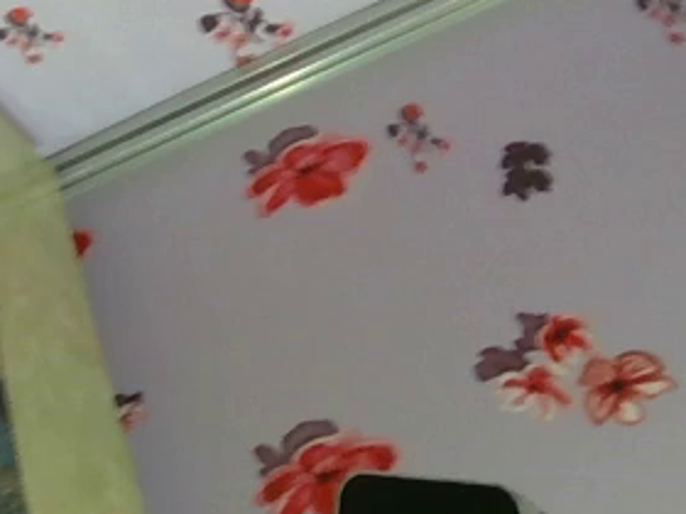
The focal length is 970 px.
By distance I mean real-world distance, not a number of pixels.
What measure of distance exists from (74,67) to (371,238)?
300 mm

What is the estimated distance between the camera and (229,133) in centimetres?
92.1

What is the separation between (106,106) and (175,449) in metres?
0.321

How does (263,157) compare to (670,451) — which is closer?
(670,451)

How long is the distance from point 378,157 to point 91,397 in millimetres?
340

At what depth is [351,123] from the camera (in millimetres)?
902

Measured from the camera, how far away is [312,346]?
32.86 inches

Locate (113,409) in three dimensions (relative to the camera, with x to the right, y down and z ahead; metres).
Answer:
(-0.185, 0.123, 0.762)

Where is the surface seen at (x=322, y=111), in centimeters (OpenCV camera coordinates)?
(-2.1, -13.8, 91.0)

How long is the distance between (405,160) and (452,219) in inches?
2.80

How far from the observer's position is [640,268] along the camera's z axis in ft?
2.673

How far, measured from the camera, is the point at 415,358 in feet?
2.681

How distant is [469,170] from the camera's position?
0.868 metres

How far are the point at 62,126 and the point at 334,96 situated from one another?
0.846 feet

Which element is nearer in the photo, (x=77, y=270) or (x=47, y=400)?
(x=47, y=400)

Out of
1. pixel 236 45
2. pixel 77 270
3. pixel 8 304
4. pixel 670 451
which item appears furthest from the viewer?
pixel 236 45

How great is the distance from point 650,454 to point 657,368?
0.219 feet

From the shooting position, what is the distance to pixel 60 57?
797 millimetres

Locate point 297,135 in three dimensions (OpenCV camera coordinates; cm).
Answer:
(-4.4, -11.4, 90.7)

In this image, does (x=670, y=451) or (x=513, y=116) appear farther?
(x=513, y=116)

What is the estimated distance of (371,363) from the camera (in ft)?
2.695

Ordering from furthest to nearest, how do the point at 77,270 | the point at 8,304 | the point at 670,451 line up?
the point at 77,270 > the point at 670,451 > the point at 8,304

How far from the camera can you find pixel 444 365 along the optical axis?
0.811 metres
